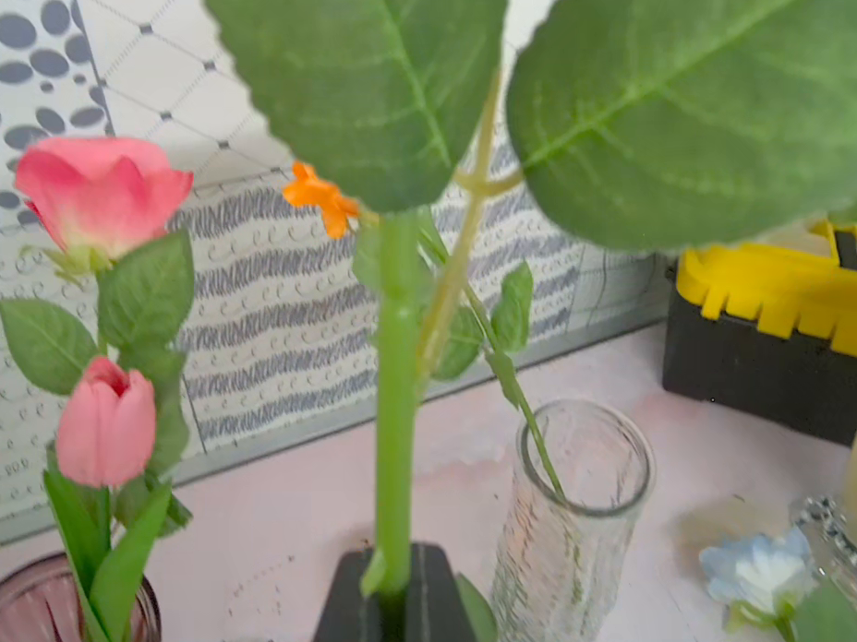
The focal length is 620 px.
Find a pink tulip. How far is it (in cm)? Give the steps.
Position in the image: (108, 415)
Opposite edges: (65, 408), (152, 447)
Size in pixels = sqrt((152 - 65)**2 + (447 - 408)**2) = 95 px
Physical size ~ 3.7 cm
Distance = focal length * physical size / size in pixels = 620 * 3.7 / 95 = 24.1 cm
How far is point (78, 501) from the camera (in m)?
0.280
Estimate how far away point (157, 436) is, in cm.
27.1
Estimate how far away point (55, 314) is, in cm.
29.0
